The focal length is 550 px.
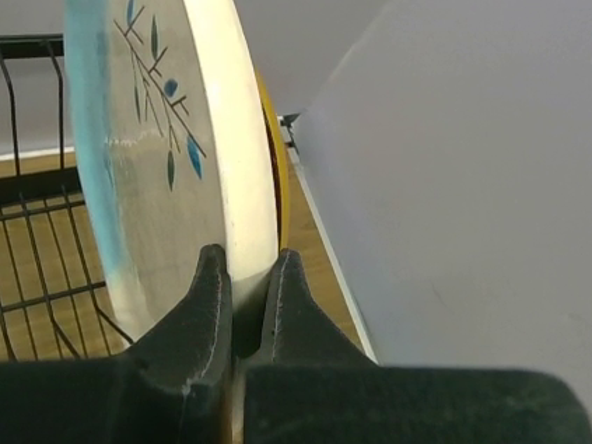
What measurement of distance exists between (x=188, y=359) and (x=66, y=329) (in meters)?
0.41

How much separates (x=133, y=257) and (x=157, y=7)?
0.421 ft

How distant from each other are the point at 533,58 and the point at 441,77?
8.9 cm

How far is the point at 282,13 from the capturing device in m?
0.46

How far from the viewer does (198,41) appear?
0.12m

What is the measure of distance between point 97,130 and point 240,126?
17.2 centimetres

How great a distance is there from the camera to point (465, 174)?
0.47 m

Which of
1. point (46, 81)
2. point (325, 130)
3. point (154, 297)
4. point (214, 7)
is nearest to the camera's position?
point (214, 7)

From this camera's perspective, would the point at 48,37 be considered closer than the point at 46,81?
Yes

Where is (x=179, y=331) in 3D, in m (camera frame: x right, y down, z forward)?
(-0.019, 0.018, 0.092)

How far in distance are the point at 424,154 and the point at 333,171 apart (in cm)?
14.5

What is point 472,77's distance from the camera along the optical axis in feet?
1.46

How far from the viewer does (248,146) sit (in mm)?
120

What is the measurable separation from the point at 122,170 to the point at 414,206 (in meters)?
0.34

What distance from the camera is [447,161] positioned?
19.25 inches

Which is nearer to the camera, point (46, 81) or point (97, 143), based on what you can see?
point (97, 143)

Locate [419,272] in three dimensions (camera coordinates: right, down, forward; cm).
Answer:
(12.1, 4.9, 55.1)

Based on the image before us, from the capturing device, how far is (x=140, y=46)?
7.79 inches

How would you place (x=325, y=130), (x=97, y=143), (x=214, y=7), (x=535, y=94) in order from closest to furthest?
(x=214, y=7), (x=97, y=143), (x=535, y=94), (x=325, y=130)

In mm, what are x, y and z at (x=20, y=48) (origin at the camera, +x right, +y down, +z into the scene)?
(-146, -92, 281)

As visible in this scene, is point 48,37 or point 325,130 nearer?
point 48,37

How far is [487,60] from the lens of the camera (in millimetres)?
429

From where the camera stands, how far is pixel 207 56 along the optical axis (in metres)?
0.12
